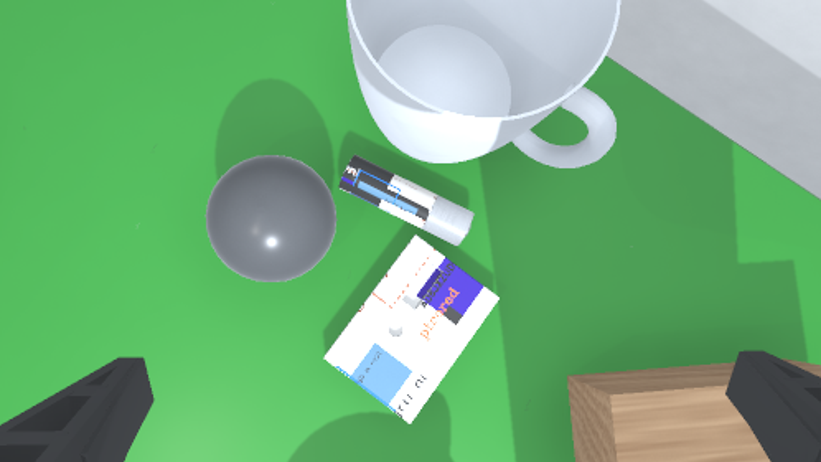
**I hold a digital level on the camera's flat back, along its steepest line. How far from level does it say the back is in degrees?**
7

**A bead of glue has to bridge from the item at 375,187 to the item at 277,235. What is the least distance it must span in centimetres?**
1

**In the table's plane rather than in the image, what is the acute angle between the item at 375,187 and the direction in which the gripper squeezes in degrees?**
26

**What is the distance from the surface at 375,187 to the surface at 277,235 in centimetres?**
6

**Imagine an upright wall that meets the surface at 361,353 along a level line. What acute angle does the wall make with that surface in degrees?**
90

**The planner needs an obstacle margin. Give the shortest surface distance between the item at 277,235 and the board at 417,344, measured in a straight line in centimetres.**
3

